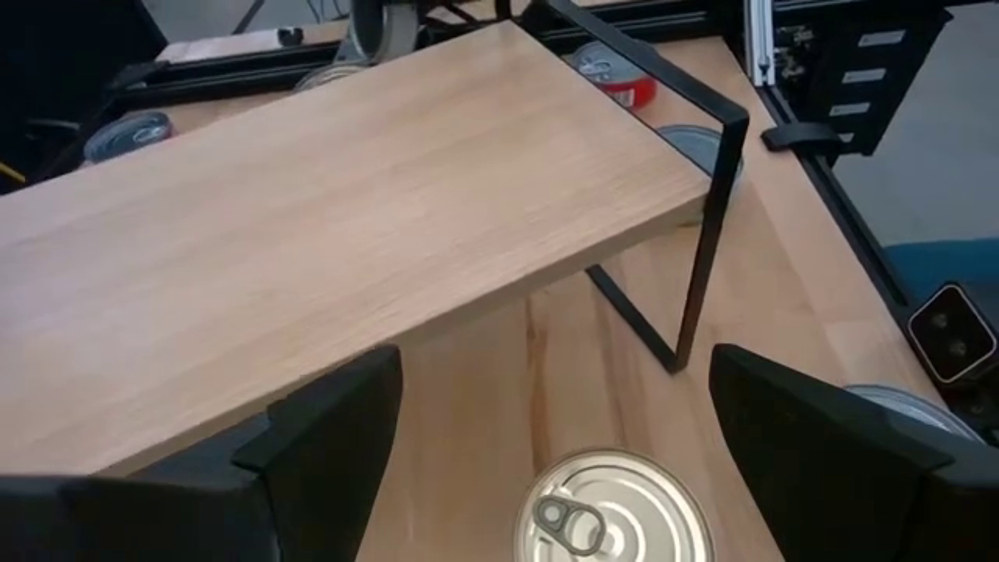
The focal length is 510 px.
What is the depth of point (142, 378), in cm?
17.7
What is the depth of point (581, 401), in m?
0.309
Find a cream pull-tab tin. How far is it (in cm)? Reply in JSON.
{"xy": [604, 508], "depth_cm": 22.8}
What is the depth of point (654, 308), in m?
0.346
